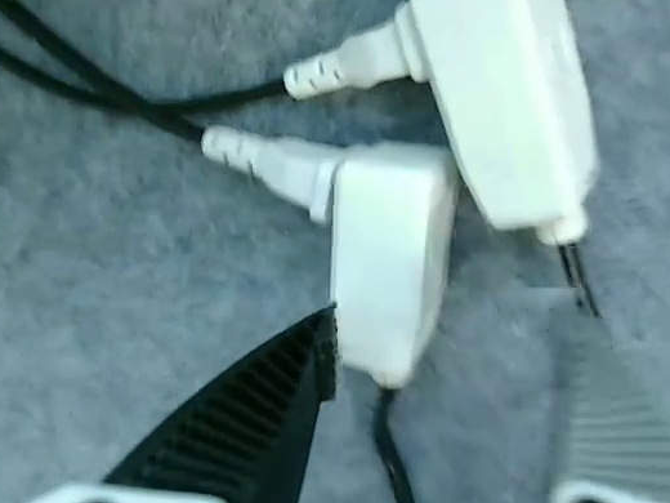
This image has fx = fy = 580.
Is pixel (324, 267) more than 40 cm from where the picture was taken? Reply YES or NO.

NO

please estimate depth for pixel (405, 111)

13.5 cm

So how far away from us is pixel (306, 81) in this picture?

13.2 cm

From the camera's point of view, is pixel (228, 222) or pixel (446, 164) farther away?

Pixel (228, 222)

How far does pixel (604, 409) lie from the point of view of this shot?

9.8 cm

Tell me how far into the scene pixel (285, 383) sits, measured from the camera.

11.0 cm

